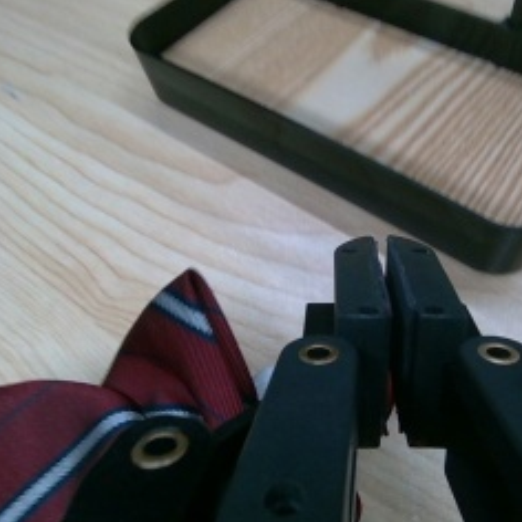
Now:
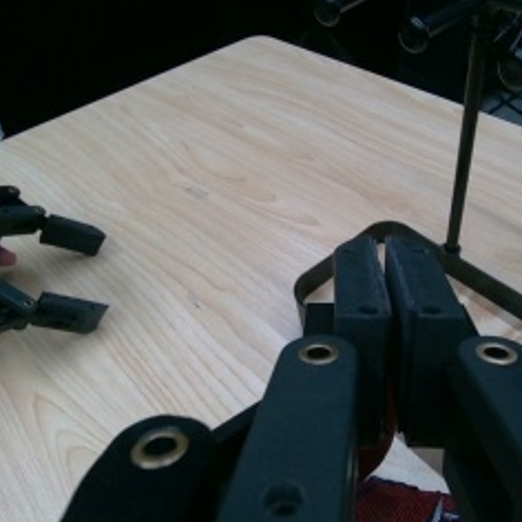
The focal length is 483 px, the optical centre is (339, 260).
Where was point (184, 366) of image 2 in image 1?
out of view
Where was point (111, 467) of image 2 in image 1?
on the gripper
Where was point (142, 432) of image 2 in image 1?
on the gripper
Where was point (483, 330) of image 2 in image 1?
[395, 63]
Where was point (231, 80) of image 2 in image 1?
out of view
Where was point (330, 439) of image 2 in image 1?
on the gripper
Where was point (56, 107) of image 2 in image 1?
out of view
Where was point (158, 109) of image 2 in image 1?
out of view
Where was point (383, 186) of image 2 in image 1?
out of view
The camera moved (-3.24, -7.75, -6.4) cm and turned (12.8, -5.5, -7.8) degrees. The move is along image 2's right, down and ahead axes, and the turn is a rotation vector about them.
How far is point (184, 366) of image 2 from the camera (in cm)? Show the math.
In image 1: out of view, so can't triangulate
Depth by eye ≈ 29.9 cm
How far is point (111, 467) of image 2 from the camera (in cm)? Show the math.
In image 1: it moves with the camera, so can't triangulate
Depth by eye ≈ 5.4 cm
